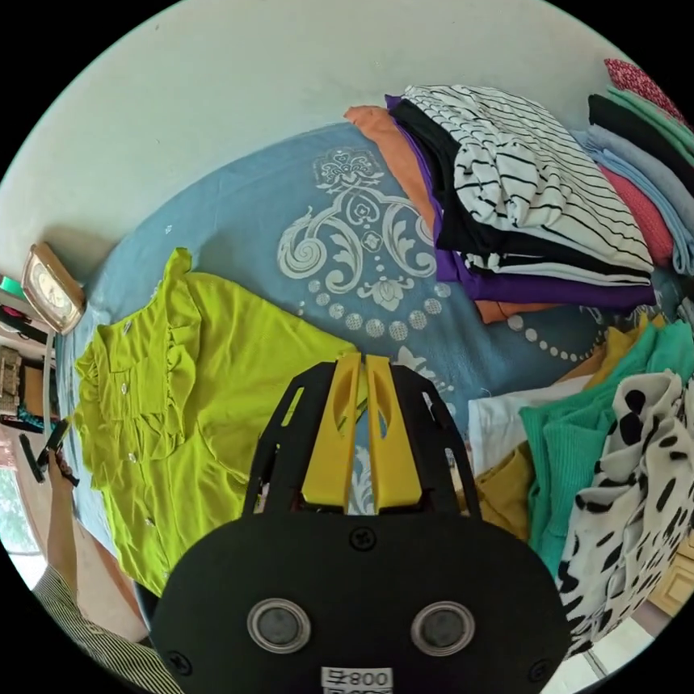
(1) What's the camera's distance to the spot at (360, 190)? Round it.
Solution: 27 centimetres or so.
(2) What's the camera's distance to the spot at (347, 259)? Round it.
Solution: 25 centimetres or so.
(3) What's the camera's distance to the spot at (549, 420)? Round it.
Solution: 10 centimetres or so.
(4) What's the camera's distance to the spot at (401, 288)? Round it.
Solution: 23 centimetres or so.
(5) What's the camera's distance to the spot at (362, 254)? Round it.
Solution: 25 centimetres or so.
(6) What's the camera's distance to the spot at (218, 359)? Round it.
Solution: 26 centimetres or so.
